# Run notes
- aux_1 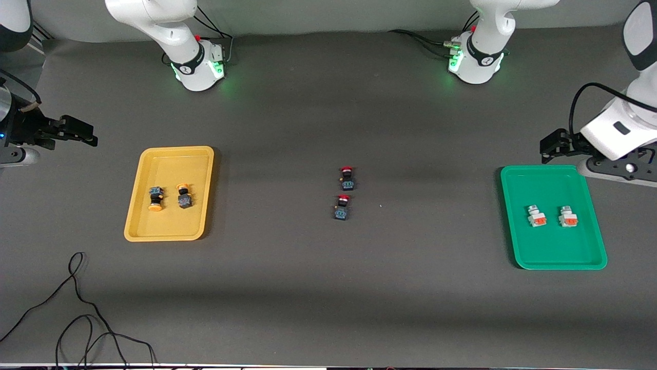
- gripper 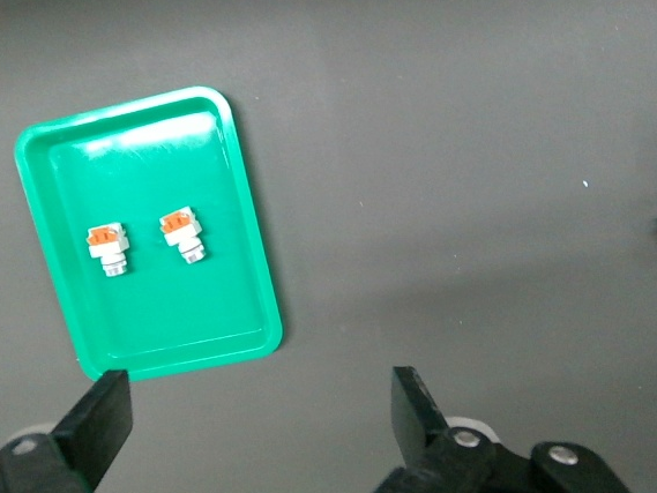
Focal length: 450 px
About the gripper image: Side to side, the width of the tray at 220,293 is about 26.4 centimeters.
